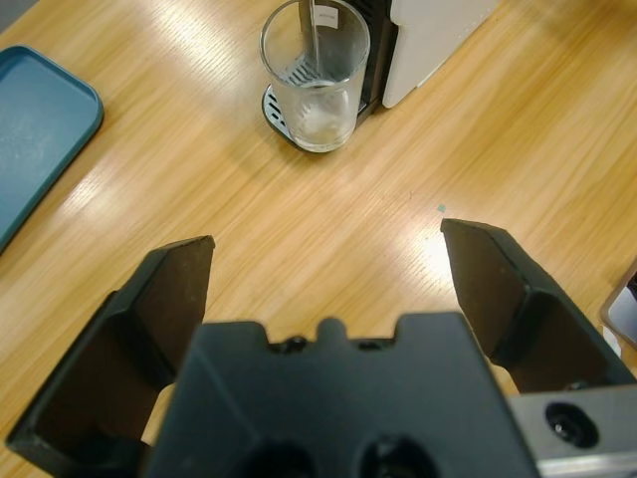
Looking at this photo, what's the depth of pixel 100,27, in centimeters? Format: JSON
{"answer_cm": 33}
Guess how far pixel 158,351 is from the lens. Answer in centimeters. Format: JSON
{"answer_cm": 8}
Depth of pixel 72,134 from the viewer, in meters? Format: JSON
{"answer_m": 0.30}
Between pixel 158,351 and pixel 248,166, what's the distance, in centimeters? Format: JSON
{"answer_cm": 24}
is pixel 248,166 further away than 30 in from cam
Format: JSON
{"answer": false}
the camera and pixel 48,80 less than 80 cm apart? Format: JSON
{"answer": true}
